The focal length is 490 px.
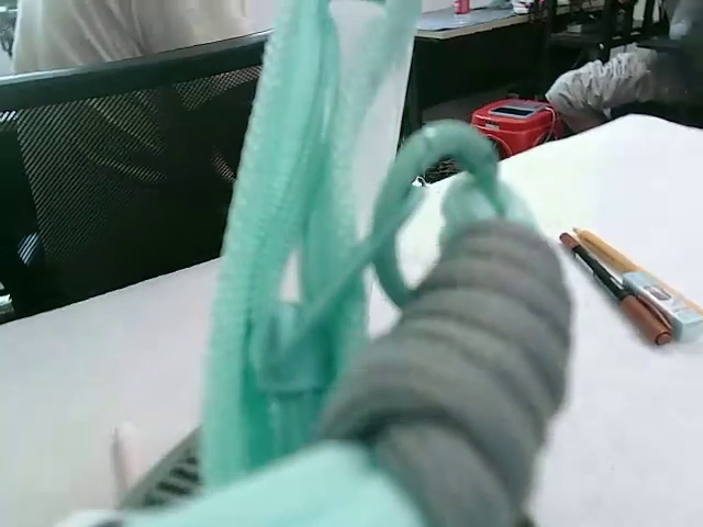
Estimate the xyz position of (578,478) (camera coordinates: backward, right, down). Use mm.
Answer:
(-233, 106, 102)

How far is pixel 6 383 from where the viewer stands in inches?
14.65

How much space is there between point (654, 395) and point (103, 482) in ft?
1.000

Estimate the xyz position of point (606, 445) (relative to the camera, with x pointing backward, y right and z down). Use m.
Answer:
(-0.244, 0.125, 0.091)

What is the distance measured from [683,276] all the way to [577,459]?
16.5 centimetres

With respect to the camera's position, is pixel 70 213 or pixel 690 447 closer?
pixel 690 447

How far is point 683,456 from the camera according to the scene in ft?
0.759

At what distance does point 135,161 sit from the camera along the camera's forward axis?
0.509 meters

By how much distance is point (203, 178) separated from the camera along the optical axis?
551mm

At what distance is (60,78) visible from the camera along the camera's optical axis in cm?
44.1

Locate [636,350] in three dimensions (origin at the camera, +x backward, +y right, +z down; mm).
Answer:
(-287, 164, 53)

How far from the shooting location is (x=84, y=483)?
0.935ft

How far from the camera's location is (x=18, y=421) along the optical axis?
0.337 metres

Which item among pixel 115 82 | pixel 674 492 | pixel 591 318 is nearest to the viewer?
pixel 674 492

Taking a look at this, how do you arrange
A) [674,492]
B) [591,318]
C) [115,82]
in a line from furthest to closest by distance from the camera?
[115,82]
[591,318]
[674,492]

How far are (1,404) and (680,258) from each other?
0.487 meters

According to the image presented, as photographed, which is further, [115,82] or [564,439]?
[115,82]

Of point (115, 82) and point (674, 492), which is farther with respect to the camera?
point (115, 82)

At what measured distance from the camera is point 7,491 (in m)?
0.290

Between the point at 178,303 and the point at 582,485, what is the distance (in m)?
0.318

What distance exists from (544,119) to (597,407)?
1529mm

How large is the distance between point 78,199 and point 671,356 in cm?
52.5

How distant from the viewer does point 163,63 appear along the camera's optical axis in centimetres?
47.2
